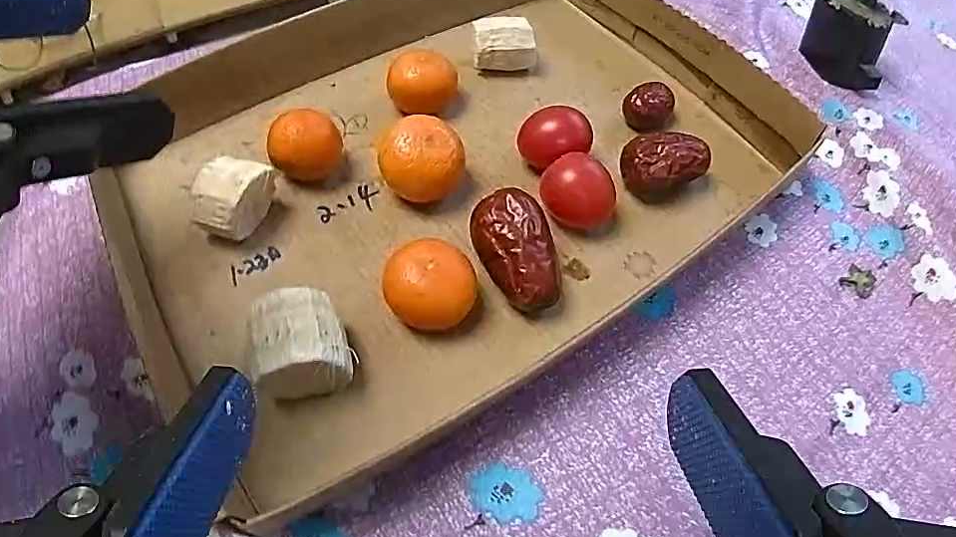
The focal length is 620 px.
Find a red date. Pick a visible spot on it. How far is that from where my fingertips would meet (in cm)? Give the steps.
Where the fingertips would meet: at (462, 379), depth ≈ 12.9 cm
Red date: at (654, 163), depth ≈ 25.7 cm
Forward = object depth - fingertip depth = 25.7 - 12.9 = 12.8 cm
Right of the fingertips ≈ 8.4 cm
Down from the fingertips ≈ -5.6 cm
Distance = √(forward² + right² + down²) = √(12.8² + 8.4² + (-5.6)²) = 16.3 cm
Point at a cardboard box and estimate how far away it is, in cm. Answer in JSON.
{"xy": [604, 37], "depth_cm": 35.4}
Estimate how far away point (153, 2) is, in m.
1.534
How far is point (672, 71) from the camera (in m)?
0.330
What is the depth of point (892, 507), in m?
0.172
